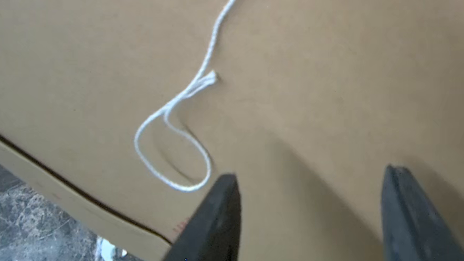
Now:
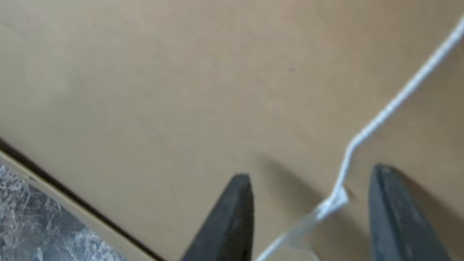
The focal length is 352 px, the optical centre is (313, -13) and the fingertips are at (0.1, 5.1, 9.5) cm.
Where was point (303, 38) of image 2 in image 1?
out of view
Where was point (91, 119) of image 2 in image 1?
[5, 37]
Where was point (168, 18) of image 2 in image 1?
out of view
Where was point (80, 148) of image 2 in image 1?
out of view
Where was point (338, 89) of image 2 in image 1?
out of view
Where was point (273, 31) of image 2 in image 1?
out of view
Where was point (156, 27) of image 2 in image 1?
out of view
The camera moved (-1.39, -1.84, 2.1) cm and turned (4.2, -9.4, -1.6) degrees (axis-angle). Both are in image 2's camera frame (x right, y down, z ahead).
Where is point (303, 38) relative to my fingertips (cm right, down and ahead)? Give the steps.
In image 1: out of view, so can't triangulate
Depth by eye: about 7.7 cm
Right of the camera = (x - centre x) * depth / focal length = (303 - 313) * 7.7 / 352 = -0.2 cm
Down from the camera = (y - centre y) * depth / focal length = (38 - (-13)) * 7.7 / 352 = 1.1 cm
Offset = (right, down, depth) - fingertips = (-0.2, 1.1, 7.7) - (0.1, 5.1, 9.5) = (-0.3, -4.0, -1.8) cm
Is that point where the fingertips would close? no
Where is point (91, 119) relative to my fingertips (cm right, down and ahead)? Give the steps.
In image 1: (5, 37)
Lens distortion: small, but non-square pixels can throw off triangulation
Depth by eye: about 12.3 cm
Right of the camera: about -7.8 cm
Down from the camera: about 4.3 cm
Offset = (right, down, depth) - fingertips = (-7.8, 4.3, 12.3) - (0.1, 5.1, 9.5) = (-7.9, -0.8, 2.8) cm
Is that point where the fingertips would close? no
